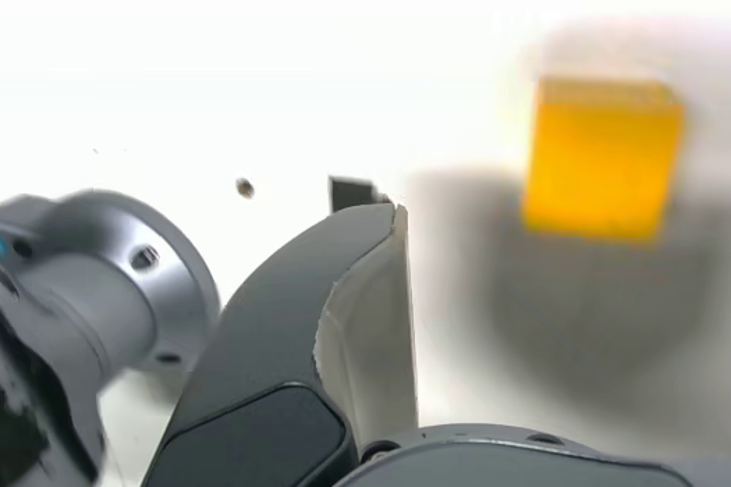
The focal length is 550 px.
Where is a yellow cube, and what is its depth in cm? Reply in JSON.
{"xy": [604, 157], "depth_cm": 15.6}
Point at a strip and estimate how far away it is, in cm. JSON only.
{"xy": [354, 189], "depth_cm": 22.6}
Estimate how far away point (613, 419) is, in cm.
24.6
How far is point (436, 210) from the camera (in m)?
0.221
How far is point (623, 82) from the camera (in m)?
0.179
